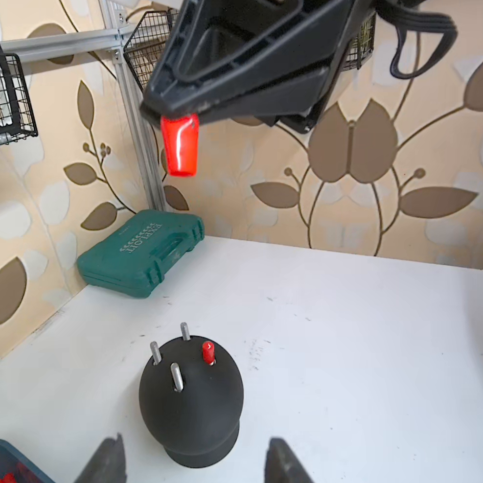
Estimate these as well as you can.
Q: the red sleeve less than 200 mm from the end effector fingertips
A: yes
